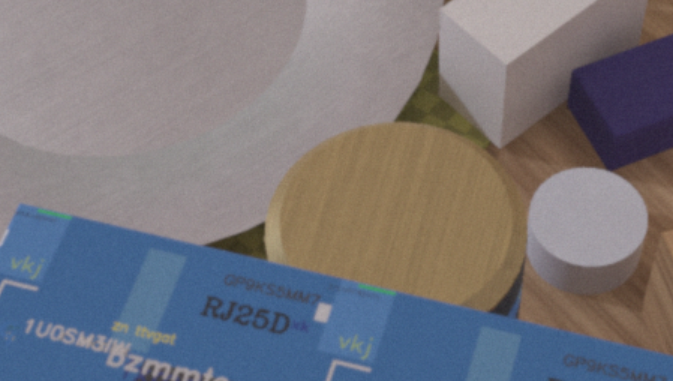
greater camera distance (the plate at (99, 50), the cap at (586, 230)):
plate
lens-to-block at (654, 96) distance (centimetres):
49
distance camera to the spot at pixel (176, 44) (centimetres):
54
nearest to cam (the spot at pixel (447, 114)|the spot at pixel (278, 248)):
spot at pixel (278, 248)
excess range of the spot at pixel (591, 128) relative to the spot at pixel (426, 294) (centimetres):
17
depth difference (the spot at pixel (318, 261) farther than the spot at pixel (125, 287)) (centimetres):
11
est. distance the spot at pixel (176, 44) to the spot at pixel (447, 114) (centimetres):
11
